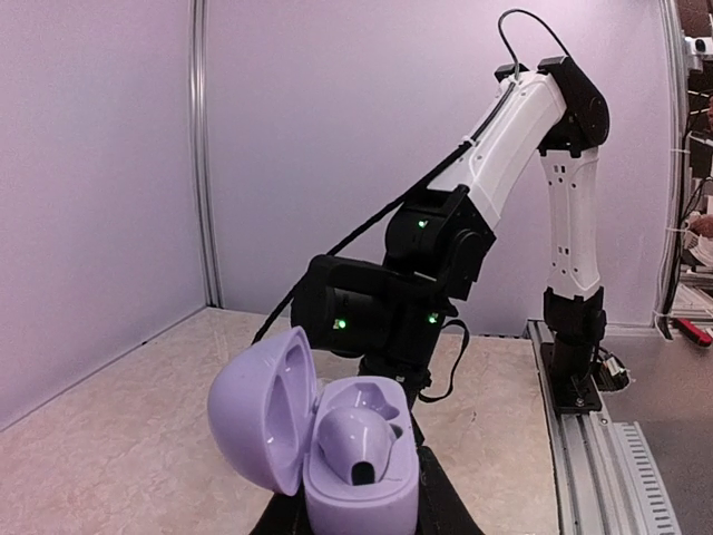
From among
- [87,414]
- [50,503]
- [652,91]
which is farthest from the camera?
[652,91]

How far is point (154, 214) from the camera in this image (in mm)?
748

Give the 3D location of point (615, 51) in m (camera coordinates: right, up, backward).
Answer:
(0.487, 0.409, -0.553)

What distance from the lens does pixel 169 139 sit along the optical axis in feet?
2.513

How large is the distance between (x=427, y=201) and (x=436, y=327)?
10.4cm

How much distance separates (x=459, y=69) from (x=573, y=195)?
38.3 cm

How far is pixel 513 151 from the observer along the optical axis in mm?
314

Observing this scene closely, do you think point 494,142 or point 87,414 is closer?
point 494,142

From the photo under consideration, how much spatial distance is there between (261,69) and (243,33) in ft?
0.352

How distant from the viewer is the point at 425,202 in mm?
320

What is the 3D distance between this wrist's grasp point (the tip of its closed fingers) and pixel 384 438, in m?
0.036

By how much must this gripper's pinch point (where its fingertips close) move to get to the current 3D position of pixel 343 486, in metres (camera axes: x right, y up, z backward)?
(-0.004, 0.014, 0.035)

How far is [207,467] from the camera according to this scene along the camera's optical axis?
0.384 meters

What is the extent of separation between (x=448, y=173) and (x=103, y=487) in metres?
0.483

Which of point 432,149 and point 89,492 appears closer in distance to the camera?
point 89,492

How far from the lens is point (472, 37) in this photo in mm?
632

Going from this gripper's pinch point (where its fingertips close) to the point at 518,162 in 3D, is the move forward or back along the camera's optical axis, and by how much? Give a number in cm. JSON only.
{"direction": "forward", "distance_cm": 22.4}

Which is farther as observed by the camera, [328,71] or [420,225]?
[328,71]

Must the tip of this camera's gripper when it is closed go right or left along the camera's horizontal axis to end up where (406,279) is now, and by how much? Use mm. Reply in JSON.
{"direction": "right", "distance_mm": 37}

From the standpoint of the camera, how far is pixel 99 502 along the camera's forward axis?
0.305 m

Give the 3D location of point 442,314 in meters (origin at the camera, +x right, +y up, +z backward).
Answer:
(0.070, -0.038, -0.317)

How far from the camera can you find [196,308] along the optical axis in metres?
0.907

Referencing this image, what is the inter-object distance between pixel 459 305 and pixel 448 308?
485 mm

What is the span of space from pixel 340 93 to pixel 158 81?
0.394 metres

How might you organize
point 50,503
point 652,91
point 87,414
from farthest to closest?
point 652,91 > point 87,414 > point 50,503

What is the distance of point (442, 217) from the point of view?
293 millimetres

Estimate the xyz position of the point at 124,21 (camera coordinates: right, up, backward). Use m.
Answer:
(-0.460, 0.486, -0.573)
